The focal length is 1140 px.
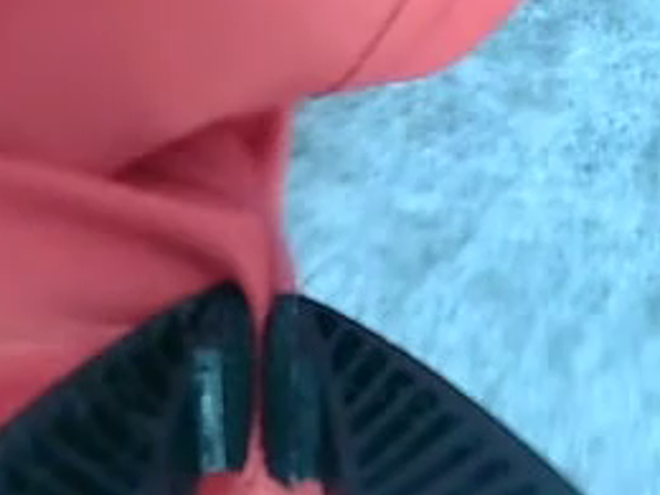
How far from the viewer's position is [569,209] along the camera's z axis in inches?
5.96

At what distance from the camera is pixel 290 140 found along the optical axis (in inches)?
5.75

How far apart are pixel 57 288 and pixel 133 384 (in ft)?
0.095

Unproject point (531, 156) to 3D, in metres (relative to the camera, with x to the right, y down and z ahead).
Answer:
(0.027, -0.012, 0.150)

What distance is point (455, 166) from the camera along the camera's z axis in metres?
0.150

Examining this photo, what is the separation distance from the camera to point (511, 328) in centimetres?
15.5

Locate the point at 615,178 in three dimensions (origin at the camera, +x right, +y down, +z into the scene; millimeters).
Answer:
(38, -9, 151)

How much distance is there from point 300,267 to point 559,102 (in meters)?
0.041

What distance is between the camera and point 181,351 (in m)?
0.120

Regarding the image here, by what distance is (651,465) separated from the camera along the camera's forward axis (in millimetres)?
159

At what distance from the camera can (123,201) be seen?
0.136 m

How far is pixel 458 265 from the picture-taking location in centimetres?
15.3

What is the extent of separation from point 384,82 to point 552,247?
0.034 m

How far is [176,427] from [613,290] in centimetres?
6.9

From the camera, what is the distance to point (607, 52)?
147 mm

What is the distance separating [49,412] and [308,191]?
2.10 inches

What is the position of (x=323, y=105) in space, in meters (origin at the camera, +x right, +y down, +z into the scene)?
(-0.001, -0.018, 0.146)
